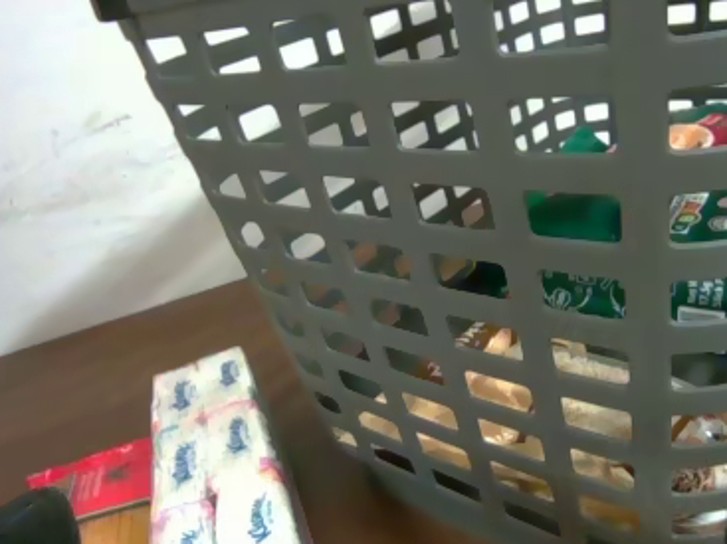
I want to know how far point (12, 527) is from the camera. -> about 8.2 centimetres
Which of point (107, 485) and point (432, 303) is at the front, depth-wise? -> point (432, 303)
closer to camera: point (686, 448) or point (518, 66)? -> point (518, 66)
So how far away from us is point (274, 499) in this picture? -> about 26.3 centimetres
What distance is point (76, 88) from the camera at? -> about 54.4 centimetres
